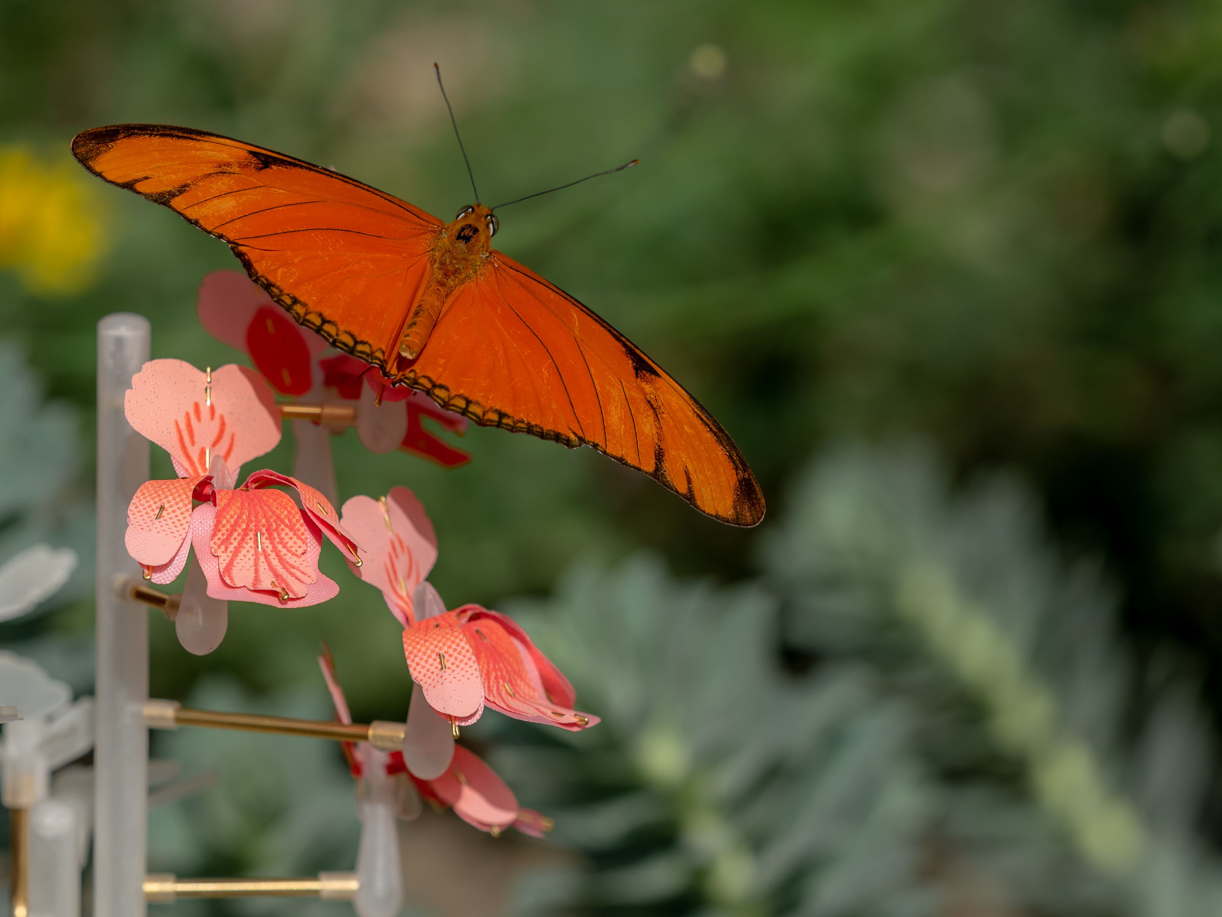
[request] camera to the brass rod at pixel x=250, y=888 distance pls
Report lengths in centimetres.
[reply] roughly 18.1 cm
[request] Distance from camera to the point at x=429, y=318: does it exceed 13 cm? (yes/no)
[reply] yes
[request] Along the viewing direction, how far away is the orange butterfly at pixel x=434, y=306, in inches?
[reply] roughly 7.6 in
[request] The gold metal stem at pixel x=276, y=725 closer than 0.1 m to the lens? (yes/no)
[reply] no
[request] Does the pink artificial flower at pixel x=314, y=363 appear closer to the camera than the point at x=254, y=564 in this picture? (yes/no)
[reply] no
